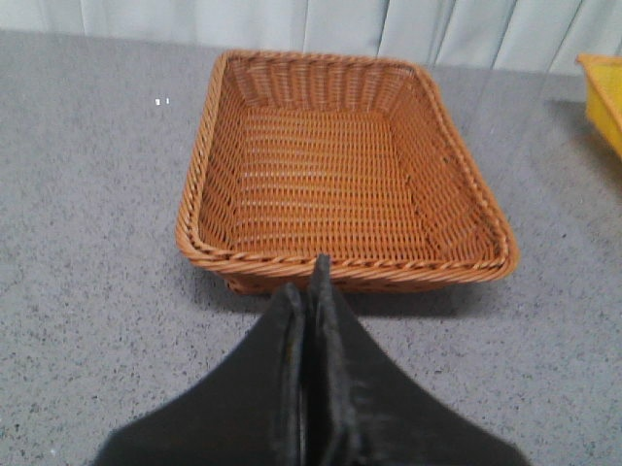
Ranking the spot at pixel 553,120 and the spot at pixel 381,249 by distance from the camera, which comes out farther?
the spot at pixel 553,120
What's the depth to the spot at pixel 297,325? A rough figure will do.
approx. 9 cm
Quick one: depth of the spot at pixel 379,99? A rough figure will do.
approx. 58 cm
